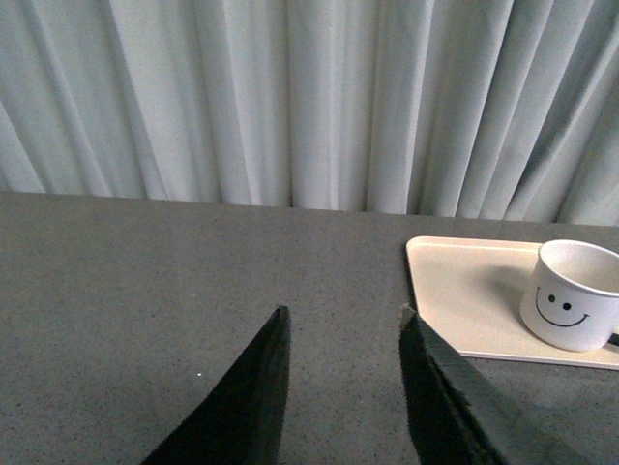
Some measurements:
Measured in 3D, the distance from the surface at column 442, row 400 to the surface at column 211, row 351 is three hundred sixty-three millimetres.
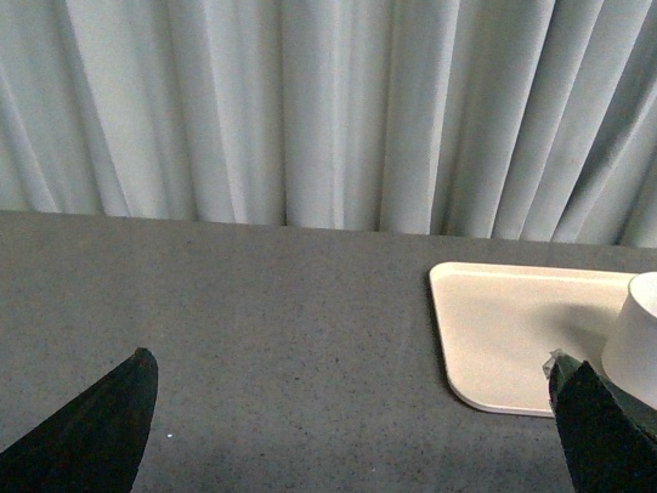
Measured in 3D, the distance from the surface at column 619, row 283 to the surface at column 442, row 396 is three hundred ten millimetres.
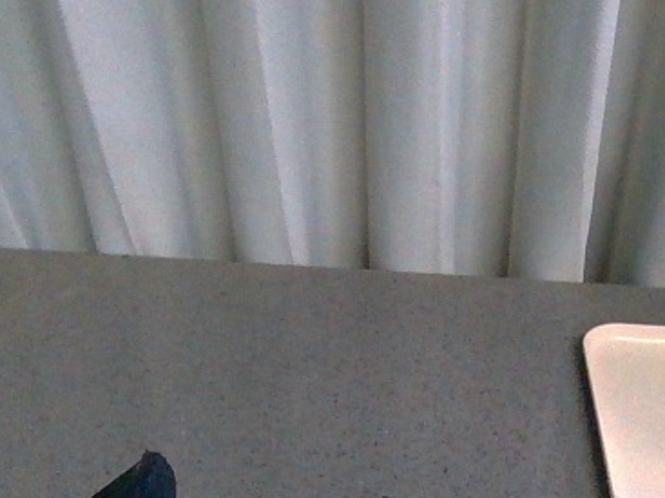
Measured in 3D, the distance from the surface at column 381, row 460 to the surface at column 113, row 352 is two hundred fifty millimetres.
